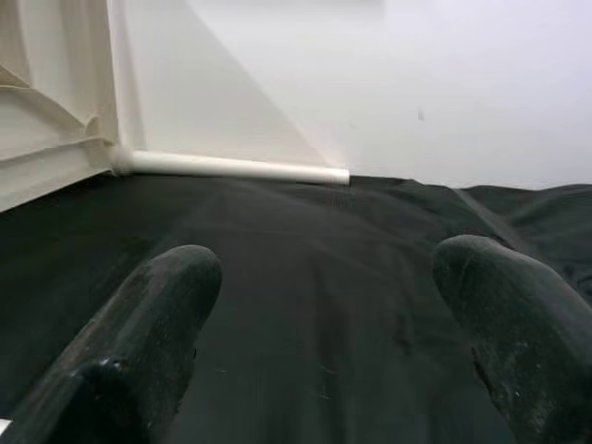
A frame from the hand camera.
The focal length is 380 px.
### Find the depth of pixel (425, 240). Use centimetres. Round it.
37 centimeters

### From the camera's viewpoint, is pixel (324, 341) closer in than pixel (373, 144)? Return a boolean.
true

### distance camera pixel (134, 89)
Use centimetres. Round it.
62 centimeters

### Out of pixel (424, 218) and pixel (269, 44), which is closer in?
pixel (424, 218)

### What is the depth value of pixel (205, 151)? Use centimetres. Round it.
64 centimeters

